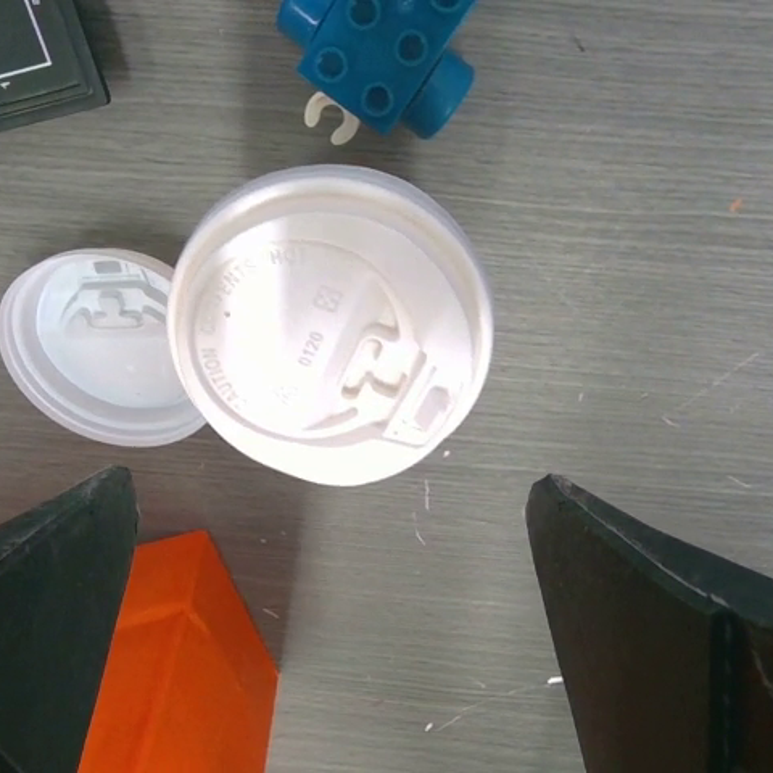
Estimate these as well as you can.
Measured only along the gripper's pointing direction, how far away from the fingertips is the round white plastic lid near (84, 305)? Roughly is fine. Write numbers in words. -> thirteen centimetres
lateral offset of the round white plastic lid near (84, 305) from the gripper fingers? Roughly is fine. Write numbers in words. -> ten centimetres to the left
